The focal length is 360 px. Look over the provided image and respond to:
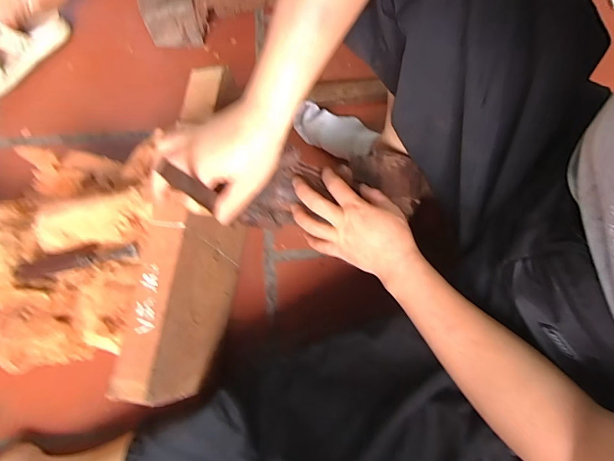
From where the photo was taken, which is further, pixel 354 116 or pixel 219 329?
pixel 354 116

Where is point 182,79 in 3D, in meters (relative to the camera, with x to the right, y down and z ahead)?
(-0.247, -0.300, 0.710)

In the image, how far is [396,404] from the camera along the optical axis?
0.369 metres

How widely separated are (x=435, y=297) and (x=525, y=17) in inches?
10.64

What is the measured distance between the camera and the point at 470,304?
356 mm

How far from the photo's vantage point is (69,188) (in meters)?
0.545

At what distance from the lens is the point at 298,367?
44.9cm

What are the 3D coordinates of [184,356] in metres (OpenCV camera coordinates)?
(-0.144, 0.148, 0.420)

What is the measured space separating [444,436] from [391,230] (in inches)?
8.19

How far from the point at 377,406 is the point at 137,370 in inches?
9.58

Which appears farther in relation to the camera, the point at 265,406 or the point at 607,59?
the point at 607,59

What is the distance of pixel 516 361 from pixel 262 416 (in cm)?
27.4

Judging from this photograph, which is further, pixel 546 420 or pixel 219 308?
pixel 219 308

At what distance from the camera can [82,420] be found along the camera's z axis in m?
0.519

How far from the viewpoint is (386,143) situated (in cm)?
56.3

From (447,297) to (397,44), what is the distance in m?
0.263

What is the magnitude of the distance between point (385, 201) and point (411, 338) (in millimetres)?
161

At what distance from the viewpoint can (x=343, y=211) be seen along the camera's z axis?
400 millimetres

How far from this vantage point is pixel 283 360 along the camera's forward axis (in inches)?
18.20

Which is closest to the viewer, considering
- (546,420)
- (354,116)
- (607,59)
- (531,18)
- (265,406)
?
(546,420)

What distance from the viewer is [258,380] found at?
0.453 meters

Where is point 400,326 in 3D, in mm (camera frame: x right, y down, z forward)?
(112, 114, 427)

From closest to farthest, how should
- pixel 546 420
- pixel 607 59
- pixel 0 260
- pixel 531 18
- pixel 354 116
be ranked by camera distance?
pixel 546 420, pixel 531 18, pixel 0 260, pixel 354 116, pixel 607 59
